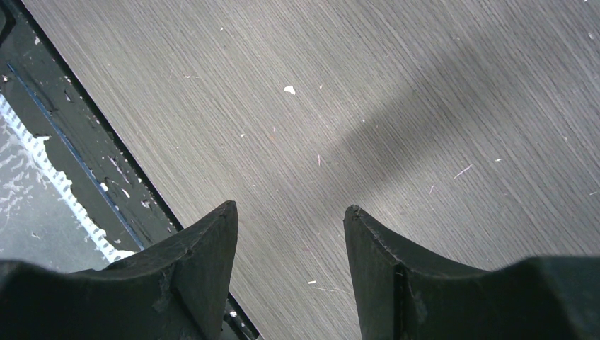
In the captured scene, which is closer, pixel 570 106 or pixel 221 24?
pixel 570 106

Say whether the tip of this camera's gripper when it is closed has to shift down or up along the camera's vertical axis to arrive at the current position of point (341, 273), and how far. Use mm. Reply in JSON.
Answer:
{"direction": "down", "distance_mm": 77}

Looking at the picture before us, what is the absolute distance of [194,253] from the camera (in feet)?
0.281

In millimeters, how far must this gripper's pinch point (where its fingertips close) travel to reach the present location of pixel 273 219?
153

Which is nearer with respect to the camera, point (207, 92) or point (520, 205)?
point (520, 205)

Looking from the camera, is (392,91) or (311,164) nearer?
(392,91)

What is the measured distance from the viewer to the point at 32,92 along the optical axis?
36.2cm

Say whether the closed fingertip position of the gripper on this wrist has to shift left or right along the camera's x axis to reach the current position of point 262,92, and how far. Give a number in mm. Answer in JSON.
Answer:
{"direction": "left", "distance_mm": 27}

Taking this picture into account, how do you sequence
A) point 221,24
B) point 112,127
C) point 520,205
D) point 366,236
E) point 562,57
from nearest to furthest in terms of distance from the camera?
point 366,236, point 562,57, point 520,205, point 221,24, point 112,127

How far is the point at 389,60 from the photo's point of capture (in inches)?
9.12

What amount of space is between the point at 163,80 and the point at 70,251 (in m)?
0.286

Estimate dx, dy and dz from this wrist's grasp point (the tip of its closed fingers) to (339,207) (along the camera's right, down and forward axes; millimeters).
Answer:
(42, 12, 125)

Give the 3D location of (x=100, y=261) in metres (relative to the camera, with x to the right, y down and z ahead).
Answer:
(-0.257, 0.115, 0.396)

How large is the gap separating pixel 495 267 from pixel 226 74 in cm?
28.0

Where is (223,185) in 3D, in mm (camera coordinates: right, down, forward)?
(-74, 11, 308)

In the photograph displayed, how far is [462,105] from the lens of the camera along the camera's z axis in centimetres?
22.3

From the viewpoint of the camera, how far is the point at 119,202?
0.361m

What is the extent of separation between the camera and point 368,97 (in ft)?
0.798

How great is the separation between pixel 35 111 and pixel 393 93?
1.358 feet

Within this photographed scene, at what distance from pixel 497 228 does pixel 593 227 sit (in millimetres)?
59

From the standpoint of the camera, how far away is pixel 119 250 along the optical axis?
0.378 metres

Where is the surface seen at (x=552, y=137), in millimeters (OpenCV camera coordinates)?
(178, -26, 210)

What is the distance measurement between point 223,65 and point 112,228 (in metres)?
0.249

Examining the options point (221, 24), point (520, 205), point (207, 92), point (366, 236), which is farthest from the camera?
point (207, 92)

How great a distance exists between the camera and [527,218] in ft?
0.745

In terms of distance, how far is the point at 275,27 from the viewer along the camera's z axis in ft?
0.831

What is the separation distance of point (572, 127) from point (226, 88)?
26.7 centimetres
